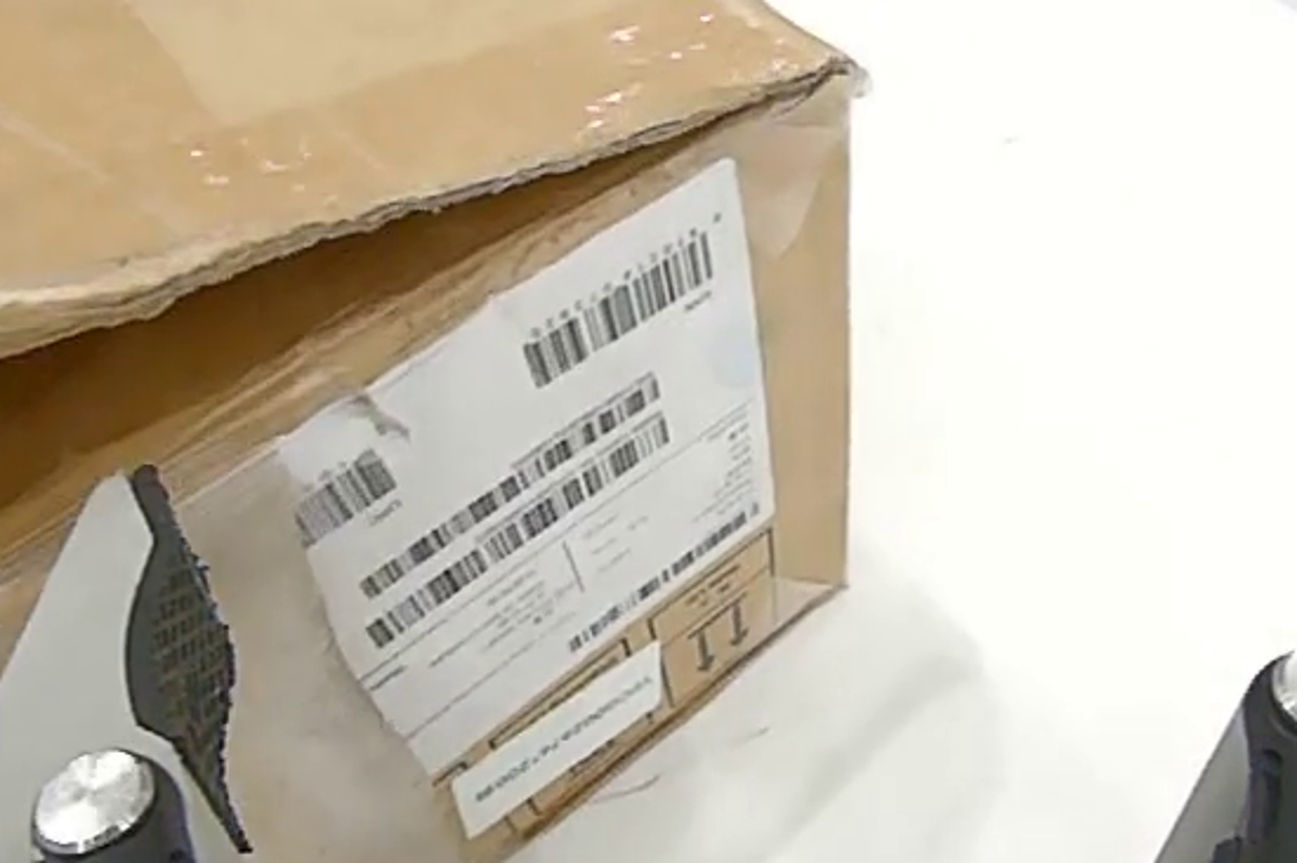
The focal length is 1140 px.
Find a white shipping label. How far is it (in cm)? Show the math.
Location: (560, 456)
Edges: (331, 625), (760, 346)
Size in the image = sqrt((760 - 331)^2 + (625 - 346)^2) = 512 px
Actual size ≈ 7.9 cm
Distance = focal length * actual size / size in the image = 1140 * 7.9 / 512 = 17.6 cm
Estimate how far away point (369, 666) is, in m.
0.177
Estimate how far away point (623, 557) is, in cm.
20.7
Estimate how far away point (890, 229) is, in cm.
36.6
